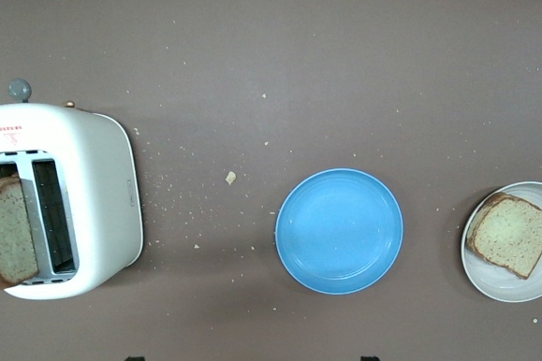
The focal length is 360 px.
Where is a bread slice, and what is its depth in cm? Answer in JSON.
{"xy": [510, 233], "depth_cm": 56.5}
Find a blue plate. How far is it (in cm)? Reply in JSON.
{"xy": [340, 223], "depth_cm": 57.9}
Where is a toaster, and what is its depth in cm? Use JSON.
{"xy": [69, 153], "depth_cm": 39.3}
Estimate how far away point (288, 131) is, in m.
0.554
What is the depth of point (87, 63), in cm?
52.5
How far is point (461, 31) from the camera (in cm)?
53.8
